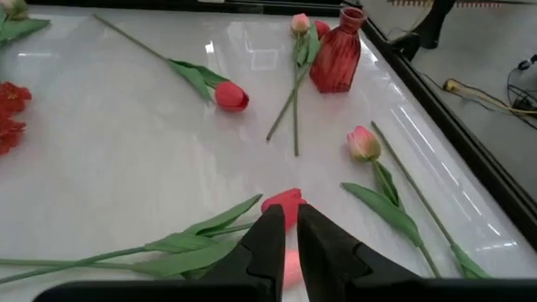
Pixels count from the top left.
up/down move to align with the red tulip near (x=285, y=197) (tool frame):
73 millimeters down
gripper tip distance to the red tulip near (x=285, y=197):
181 millimeters
